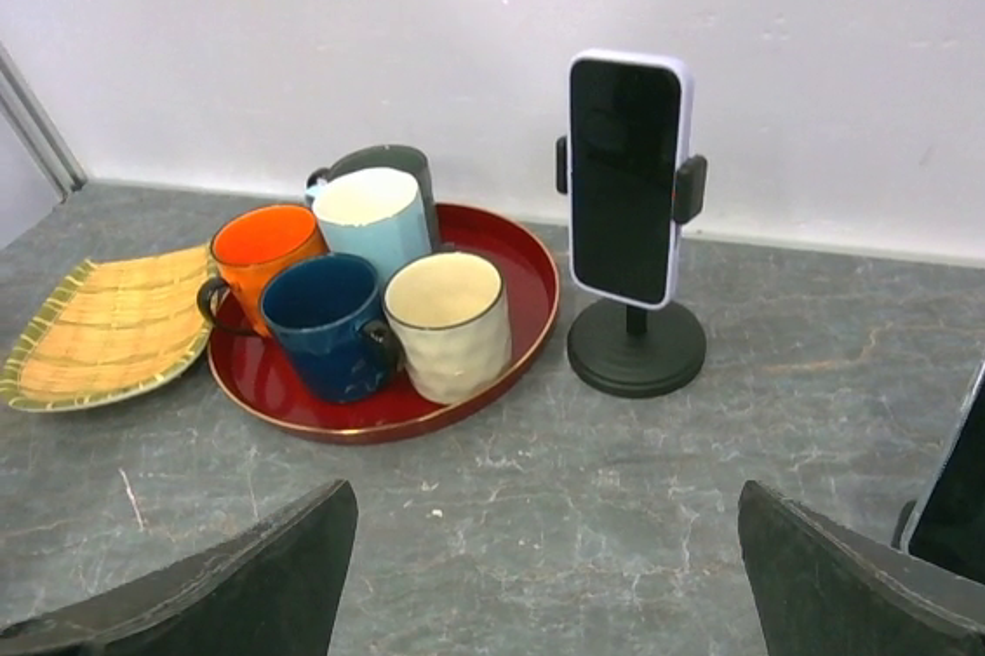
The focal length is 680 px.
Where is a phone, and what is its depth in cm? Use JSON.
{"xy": [629, 98], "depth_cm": 37.2}
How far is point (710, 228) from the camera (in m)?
0.681
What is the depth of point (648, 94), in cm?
36.5
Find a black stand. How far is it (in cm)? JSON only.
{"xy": [629, 350], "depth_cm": 53.9}
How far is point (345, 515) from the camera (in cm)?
14.5
